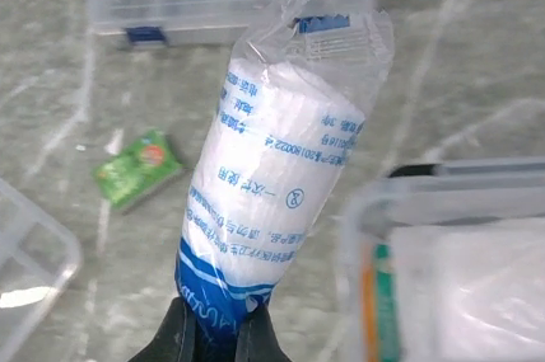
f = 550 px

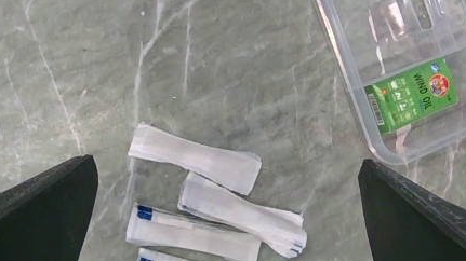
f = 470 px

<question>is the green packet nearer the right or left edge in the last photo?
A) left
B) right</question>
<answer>B)</answer>
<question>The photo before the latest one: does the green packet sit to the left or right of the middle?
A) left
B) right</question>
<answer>A)</answer>
